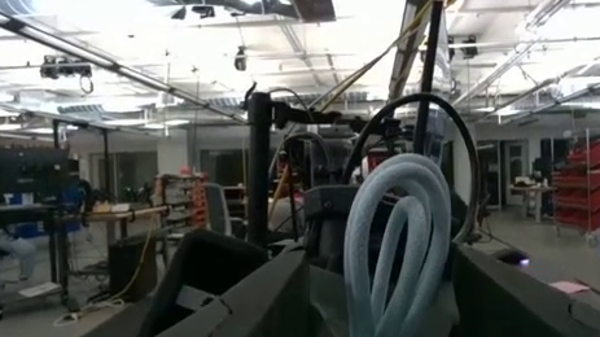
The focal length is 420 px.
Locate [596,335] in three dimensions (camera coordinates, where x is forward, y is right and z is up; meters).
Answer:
(0.056, 0.044, -0.024)

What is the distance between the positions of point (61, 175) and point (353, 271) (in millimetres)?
4925

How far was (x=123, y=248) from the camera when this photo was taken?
4.079 m

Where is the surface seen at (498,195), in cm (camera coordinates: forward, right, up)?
(531.9, 264.0, -34.9)

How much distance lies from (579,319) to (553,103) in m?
6.008

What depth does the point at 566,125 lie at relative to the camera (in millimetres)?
5178

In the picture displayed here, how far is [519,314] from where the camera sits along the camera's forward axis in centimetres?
6.9

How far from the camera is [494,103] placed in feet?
17.213

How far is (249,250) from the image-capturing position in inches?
8.04

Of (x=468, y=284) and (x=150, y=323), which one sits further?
(x=150, y=323)

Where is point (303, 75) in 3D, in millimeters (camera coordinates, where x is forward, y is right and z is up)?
(5443, 67, 1177)

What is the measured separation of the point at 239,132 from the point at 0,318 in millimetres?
3074

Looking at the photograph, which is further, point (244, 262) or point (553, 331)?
point (244, 262)

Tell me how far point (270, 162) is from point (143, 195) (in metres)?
4.878

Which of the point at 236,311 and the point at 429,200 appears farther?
the point at 429,200

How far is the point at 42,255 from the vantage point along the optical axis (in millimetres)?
4371

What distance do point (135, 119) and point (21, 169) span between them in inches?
66.62

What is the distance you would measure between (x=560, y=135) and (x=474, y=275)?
6.115 metres

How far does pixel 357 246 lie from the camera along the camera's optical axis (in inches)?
4.16

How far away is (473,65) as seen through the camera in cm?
507.4

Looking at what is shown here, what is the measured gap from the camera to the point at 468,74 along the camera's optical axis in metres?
5.118

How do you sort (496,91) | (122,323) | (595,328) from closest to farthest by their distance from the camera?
1. (595,328)
2. (122,323)
3. (496,91)

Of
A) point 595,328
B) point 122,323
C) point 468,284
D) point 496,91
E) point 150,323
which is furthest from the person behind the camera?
point 496,91
